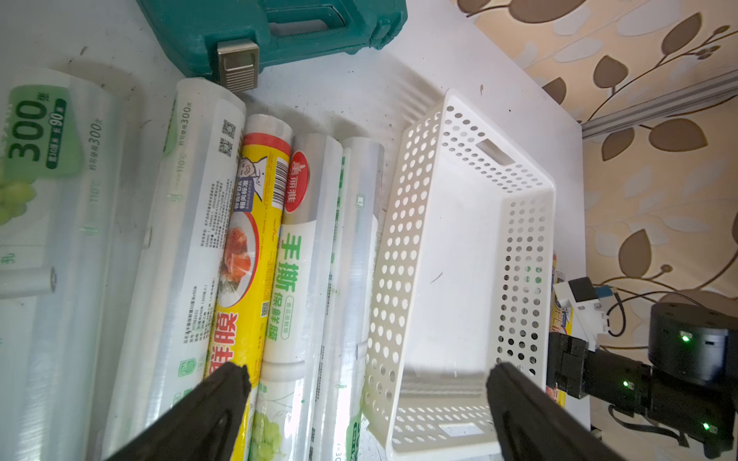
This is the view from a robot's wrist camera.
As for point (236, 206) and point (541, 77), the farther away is point (541, 77).
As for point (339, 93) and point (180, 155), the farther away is point (339, 93).
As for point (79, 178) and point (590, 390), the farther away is point (590, 390).
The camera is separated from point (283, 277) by 21.3 cm.
